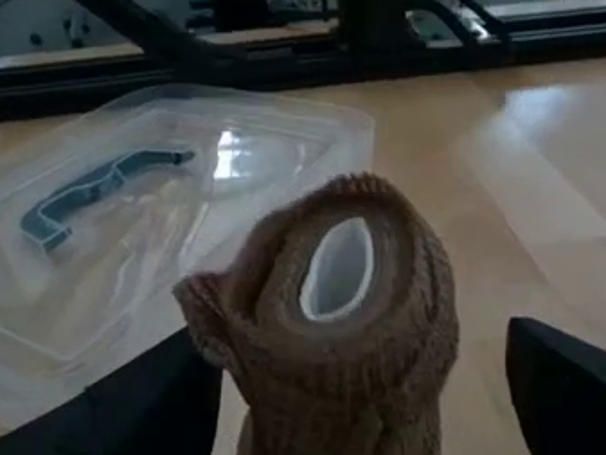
What's the z-distance of the spot at pixel (554, 222) from the camera?

26.9 centimeters.

What's the z-distance of the spot at pixel (371, 353) from the camera?

7.9 centimeters.

What's the z-distance of the spot at pixel (214, 81) from the camera?

43.4 centimeters.

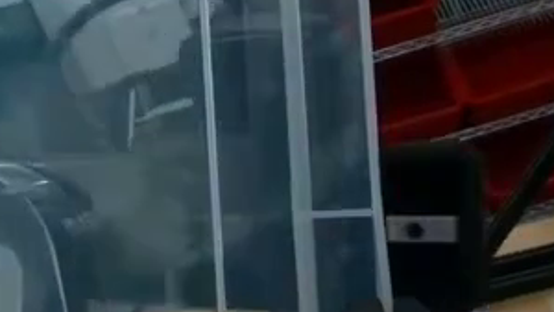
What's the z-distance of the spot at pixel (434, 222) from the camera?

20.8 centimeters.

What's the z-distance of the spot at pixel (468, 176) from the camera?

20.1 centimeters.

What's the z-distance of the spot at pixel (394, 161) from the camera?

21.1 centimeters.

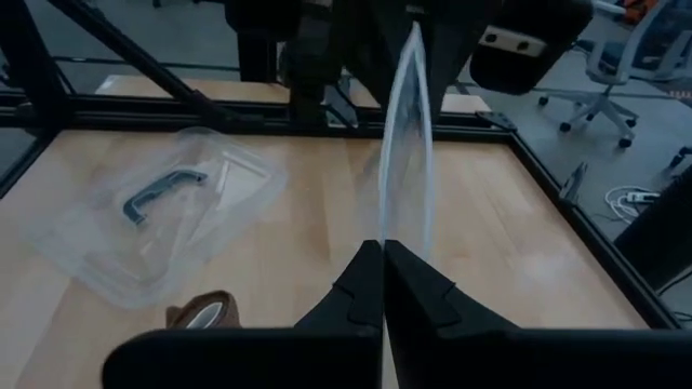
What's the z-distance of the spot at pixel (537, 78) from the camera?

21.5 centimeters.

What's the z-distance of the spot at pixel (44, 255) from the camera?

35.3 centimeters.

What's the z-distance of the spot at pixel (186, 243) from the camera?

38.4 centimeters.

